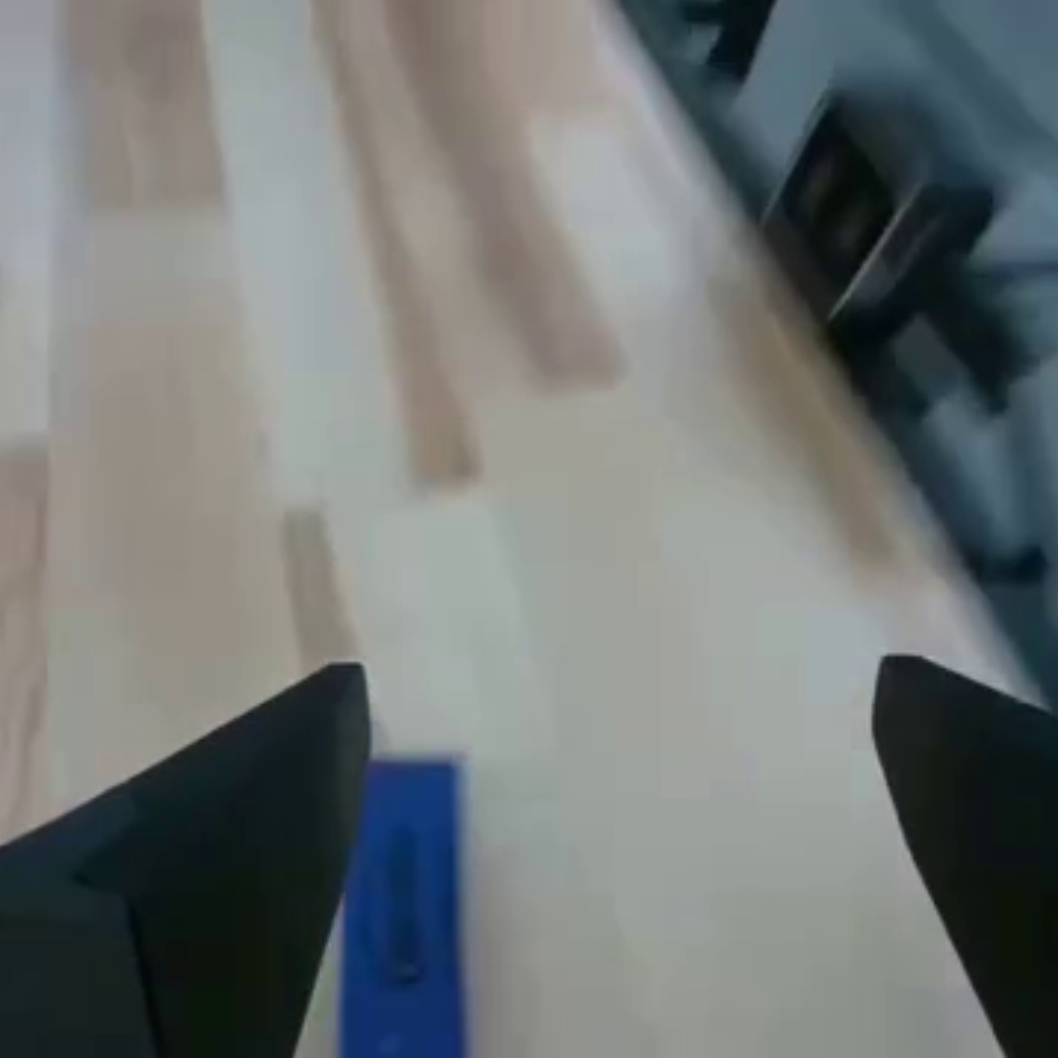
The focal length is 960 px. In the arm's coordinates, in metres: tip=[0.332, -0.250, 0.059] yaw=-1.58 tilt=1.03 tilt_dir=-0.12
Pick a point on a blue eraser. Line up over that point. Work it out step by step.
Blue eraser: at (406, 1012)
Where the gripper would land: (527, 884)
Offset right in the picture ≈ -0.019 m
Offset up in the picture ≈ -0.021 m
Picture right, in the arm's axes = (cos(yaw), sin(yaw)) = (cos(-1.58), sin(-1.58)) = (-0.009, -1.000)
Picture up, in the arm's axes = (-sin(yaw), cos(yaw)) = (1.000, -0.009)
Move = offset right * picture right + offset up * picture up = -0.019 * (-0.009, -1.000) + (-0.021) * (1.000, -0.009) = (-0.021, 0.019) m
Goal = tip + move = (0.332, -0.250) + (-0.021, 0.019) = (0.311, -0.231) m
Length of the move = sqrt((-0.021)^2 + 0.019^2) = 0.028 m
Lined up already (within 0.02 m)? 0.028 >= 0.02, so no
